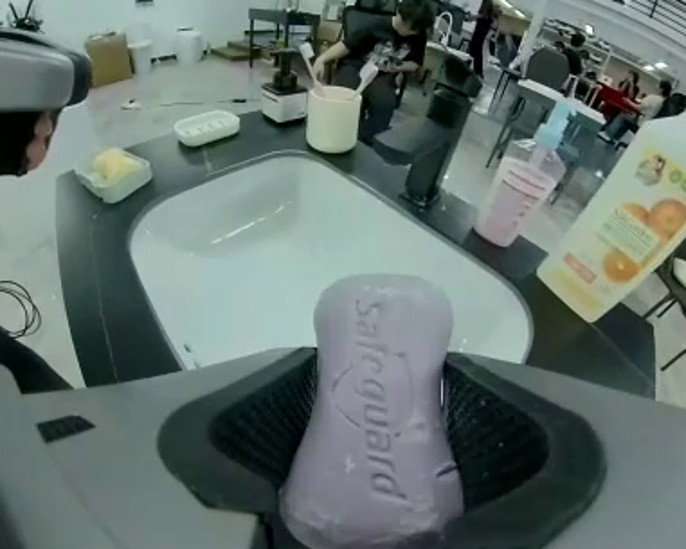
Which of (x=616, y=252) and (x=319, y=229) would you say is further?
(x=319, y=229)

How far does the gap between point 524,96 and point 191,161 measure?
7.420 feet

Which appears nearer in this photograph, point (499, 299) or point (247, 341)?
point (247, 341)

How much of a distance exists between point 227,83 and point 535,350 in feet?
12.475

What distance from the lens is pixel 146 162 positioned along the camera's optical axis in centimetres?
32.5

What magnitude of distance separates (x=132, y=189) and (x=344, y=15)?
2176mm

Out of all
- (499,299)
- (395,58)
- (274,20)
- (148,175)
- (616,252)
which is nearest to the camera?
(616,252)

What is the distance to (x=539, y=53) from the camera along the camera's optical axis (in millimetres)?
1641

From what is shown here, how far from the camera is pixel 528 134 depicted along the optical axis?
71.33 inches

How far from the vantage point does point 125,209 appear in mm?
303

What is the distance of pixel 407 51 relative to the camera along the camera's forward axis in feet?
4.656

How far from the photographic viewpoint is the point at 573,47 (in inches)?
80.34

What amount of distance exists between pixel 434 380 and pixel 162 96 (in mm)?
3647

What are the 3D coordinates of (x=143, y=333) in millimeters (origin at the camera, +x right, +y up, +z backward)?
(-174, -57, -220)

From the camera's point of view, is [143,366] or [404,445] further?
[143,366]

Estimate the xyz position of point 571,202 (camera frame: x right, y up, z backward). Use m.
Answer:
(1.953, 0.543, -1.801)

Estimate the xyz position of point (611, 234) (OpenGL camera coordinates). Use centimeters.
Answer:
(26.0, 2.6, -19.2)

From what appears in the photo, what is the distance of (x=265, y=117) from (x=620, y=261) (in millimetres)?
609

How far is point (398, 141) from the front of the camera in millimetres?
227

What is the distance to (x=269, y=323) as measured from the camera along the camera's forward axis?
0.816 feet

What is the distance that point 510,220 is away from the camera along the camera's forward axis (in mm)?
285

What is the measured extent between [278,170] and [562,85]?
114.35 inches

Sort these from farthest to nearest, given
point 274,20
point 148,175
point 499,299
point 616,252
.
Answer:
point 274,20, point 148,175, point 499,299, point 616,252
